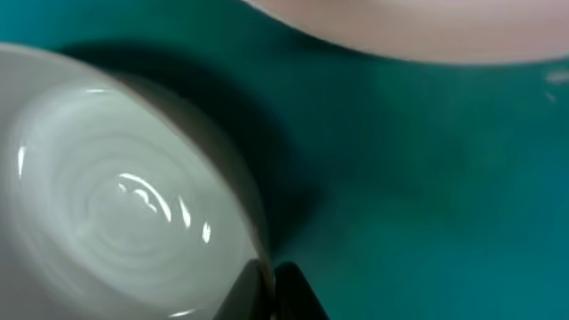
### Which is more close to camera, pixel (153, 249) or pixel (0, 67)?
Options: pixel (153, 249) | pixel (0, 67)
pixel (0, 67)

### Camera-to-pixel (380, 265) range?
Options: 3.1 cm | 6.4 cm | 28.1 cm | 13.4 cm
13.4 cm

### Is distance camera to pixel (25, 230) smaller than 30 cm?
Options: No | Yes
Yes

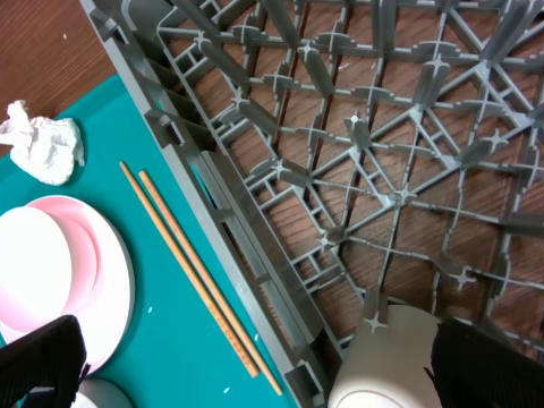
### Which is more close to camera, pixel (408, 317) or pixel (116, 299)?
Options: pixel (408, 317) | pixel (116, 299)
pixel (408, 317)

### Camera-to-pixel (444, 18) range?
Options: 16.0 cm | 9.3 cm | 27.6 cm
27.6 cm

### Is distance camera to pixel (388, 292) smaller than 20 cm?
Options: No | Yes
No

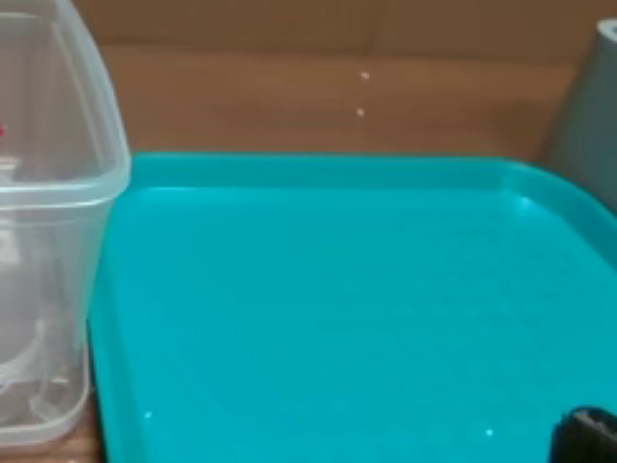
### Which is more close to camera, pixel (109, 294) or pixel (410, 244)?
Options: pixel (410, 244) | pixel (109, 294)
pixel (109, 294)

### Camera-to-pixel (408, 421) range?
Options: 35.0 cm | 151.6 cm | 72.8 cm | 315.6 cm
35.0 cm

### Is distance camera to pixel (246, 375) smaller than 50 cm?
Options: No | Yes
Yes

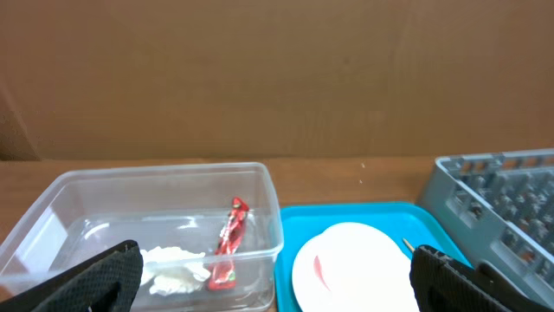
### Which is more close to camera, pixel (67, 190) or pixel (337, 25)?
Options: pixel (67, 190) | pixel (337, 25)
pixel (67, 190)

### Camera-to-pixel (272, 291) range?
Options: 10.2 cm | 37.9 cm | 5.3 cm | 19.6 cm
37.9 cm

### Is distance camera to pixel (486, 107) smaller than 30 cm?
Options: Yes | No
No

